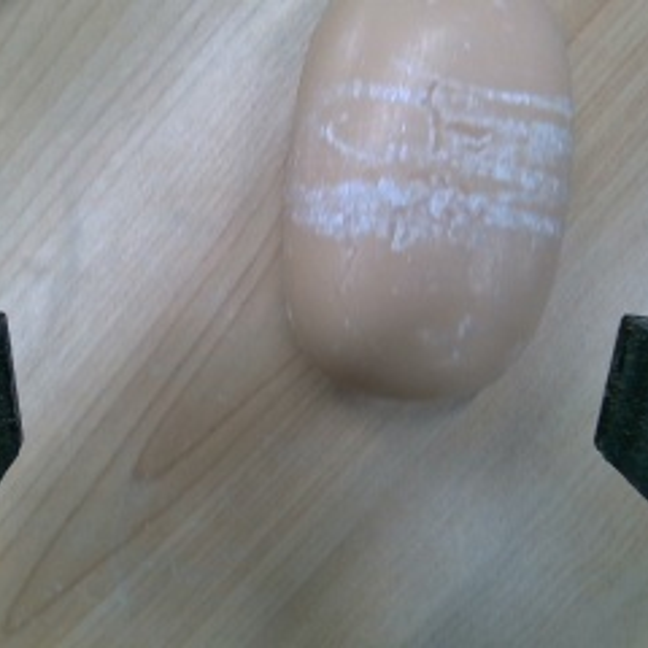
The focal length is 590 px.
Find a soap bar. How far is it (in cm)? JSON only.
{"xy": [430, 203], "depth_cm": 11.3}
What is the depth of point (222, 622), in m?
0.146
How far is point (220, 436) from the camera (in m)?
0.143
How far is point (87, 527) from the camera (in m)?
0.145
